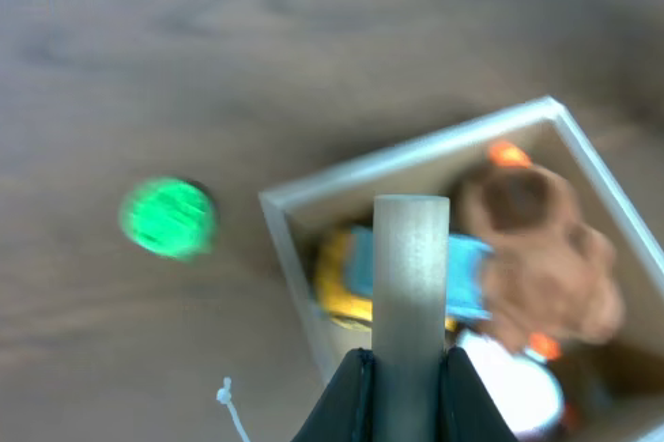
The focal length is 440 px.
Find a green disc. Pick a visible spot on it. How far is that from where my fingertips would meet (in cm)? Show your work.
Where the fingertips would meet: pixel (394, 375), depth ~ 9.5 cm
Green disc: pixel (169, 215), depth ~ 29.8 cm
Forward = object depth - fingertip depth = 29.8 - 9.5 = 20.3 cm
Right of the fingertips ~ -15.5 cm
Down from the fingertips ~ -3.6 cm
Straight-line distance = sqrt(forward**2 + right**2 + down**2) = sqrt(20.3**2 + (-15.5)**2 + (-3.6)**2) = 25.8 cm
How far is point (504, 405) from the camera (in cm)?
24.3
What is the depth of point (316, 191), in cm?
23.9
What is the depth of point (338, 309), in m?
0.274
